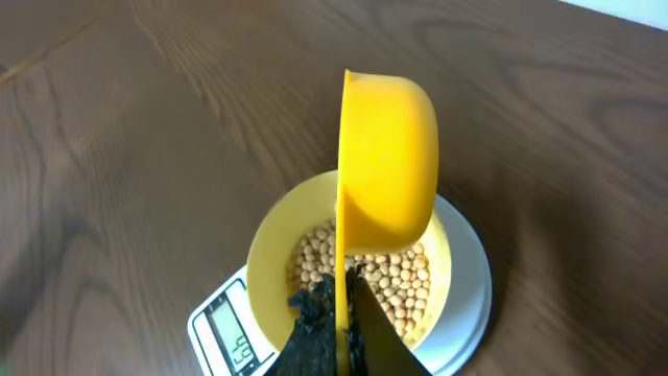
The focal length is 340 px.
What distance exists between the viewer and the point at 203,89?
45.9 cm

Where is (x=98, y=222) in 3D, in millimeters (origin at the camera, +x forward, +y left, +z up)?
(388, 268, -42)

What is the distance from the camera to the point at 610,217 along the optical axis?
0.238 m

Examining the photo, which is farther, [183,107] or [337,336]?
[183,107]

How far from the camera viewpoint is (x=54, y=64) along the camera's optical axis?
64.2cm

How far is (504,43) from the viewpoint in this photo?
34.6 centimetres

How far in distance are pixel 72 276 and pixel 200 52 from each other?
34.2 cm

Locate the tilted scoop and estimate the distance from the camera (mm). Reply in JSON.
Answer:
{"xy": [386, 157], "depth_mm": 99}

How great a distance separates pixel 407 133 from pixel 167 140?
1.310ft

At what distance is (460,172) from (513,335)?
0.425 feet

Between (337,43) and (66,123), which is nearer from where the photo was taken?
(337,43)

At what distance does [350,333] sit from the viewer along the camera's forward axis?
70 millimetres

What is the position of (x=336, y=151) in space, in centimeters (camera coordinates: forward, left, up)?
(33.9, -0.6, 3.4)

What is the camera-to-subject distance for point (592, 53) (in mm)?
309

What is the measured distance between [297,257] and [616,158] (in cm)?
25.3

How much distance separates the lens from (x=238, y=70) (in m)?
0.456

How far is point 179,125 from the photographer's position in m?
0.433

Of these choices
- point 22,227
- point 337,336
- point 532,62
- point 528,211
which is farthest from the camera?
point 22,227
